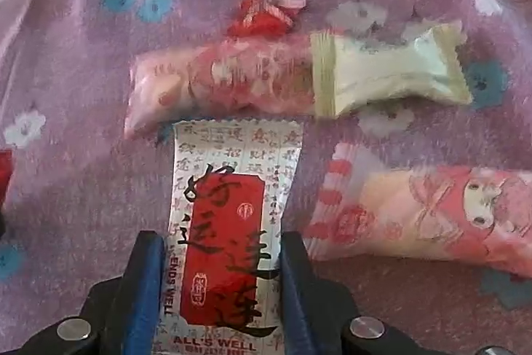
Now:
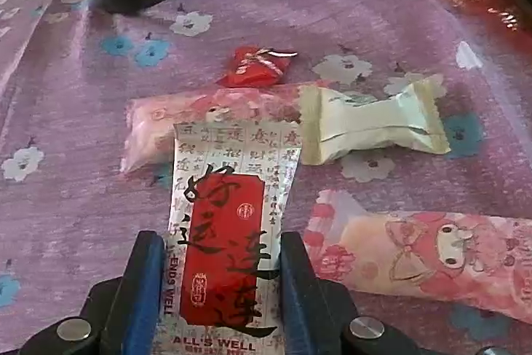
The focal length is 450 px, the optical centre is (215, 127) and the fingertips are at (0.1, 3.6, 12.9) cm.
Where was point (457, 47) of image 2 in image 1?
out of view
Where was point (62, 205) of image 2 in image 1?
[65, 170]
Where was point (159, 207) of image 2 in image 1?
[164, 169]
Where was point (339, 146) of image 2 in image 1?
[355, 96]
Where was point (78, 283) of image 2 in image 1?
[81, 251]
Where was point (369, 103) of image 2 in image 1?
[385, 50]
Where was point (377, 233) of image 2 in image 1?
[399, 190]
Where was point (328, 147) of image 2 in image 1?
[343, 98]
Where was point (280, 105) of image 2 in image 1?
[290, 54]
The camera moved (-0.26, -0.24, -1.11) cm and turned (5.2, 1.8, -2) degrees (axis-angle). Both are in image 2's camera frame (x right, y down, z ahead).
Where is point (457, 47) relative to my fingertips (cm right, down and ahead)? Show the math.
Same point in image 1: out of view, so can't triangulate
Depth by eye ≈ 18.4 cm
Right of the camera ≈ 11.2 cm
Down from the camera ≈ -3.7 cm
Offset = (right, down, depth) − fingertips = (11.2, -3.7, 18.4) − (0.1, 3.6, 12.9) = (11.1, -7.3, 5.5) cm
Between the fingers? no
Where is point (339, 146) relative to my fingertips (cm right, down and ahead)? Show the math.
Same point in image 1: (355, 96)
Lens distortion: small
With the camera's turn undone = (355, 96) rotated by (-5.2, -1.8, 2) degrees = (340, 142)
Disparity in y = 142 − 146 = -4 px, too small to triangulate
Depth by eye ≈ 16.6 cm
Right of the camera = (x − centre x) × depth / focal length = (339 − 215) × 16.6 / 450 = 4.6 cm
Down from the camera = (y − centre y) × depth / focal length = (146 − 127) × 16.6 / 450 = 0.7 cm
Offset = (right, down, depth) − fingertips = (4.6, 0.7, 16.6) − (0.1, 3.6, 12.9) = (4.5, -2.9, 3.7) cm
Between the fingers? no
